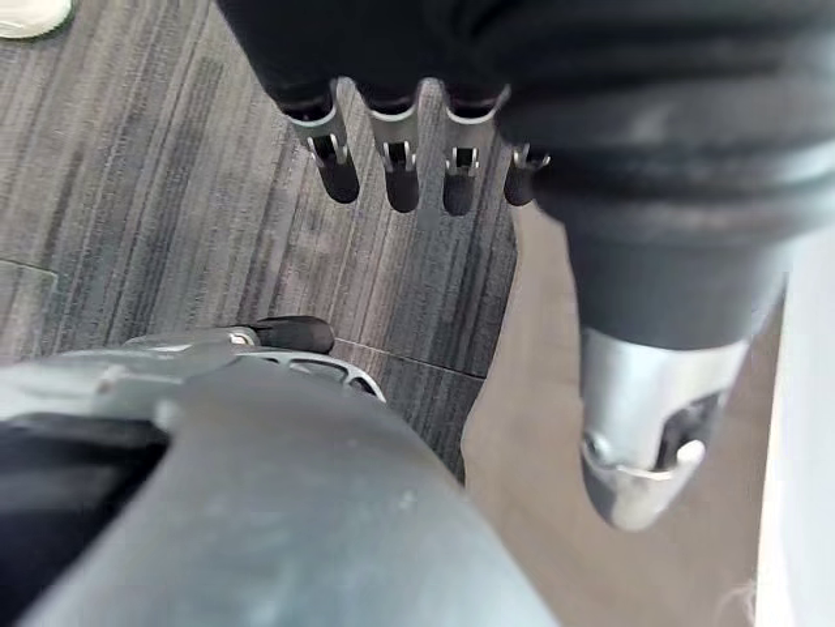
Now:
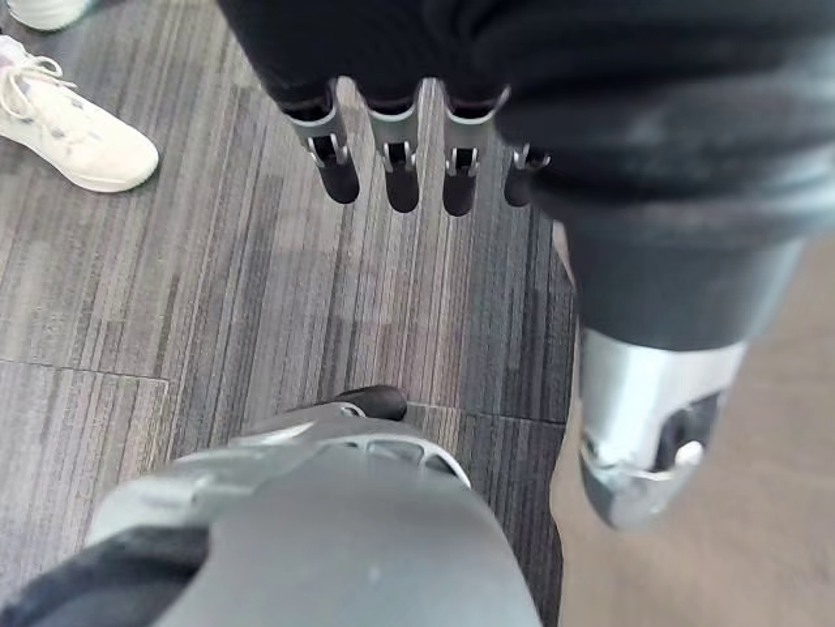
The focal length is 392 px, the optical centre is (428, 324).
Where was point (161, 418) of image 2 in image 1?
[46, 316]
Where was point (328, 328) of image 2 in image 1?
[256, 247]
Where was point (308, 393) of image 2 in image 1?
[226, 313]
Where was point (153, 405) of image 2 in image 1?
[37, 299]
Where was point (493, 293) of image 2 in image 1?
[438, 241]
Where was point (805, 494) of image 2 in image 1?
hidden
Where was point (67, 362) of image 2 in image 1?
out of view
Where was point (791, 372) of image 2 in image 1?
hidden
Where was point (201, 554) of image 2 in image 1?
moved
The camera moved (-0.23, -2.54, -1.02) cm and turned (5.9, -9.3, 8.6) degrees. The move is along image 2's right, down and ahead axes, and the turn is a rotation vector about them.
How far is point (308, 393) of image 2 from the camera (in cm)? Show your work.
Same point in image 1: (226, 313)
Lens distortion: small
With the camera's turn undone = (226, 313) rotated by (-5.9, 9.3, -8.6) degrees = (303, 377)
Disparity in y = 377 - 393 = -16 px
Pixels from centre = 377 - 324 = 53 px
Depth = (focal length * move down - pixels from centre * move ahead) / disparity = (392 * (-2.54) - 53 * (-1.02)) / (-16) = (-995.68 - (-54.06)) / (-16) = -941.62 / (-16) = 58.9 cm
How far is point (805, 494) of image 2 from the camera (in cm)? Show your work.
Same point in image 1: hidden, so can't triangulate
Depth by eye ≈ 18.6 cm
